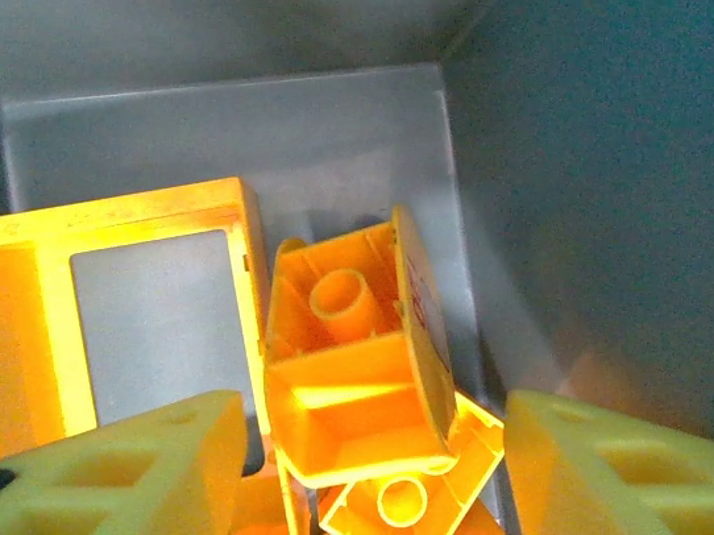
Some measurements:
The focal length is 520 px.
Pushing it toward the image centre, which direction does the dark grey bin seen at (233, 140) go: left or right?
right
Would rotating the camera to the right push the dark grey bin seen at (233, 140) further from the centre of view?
yes
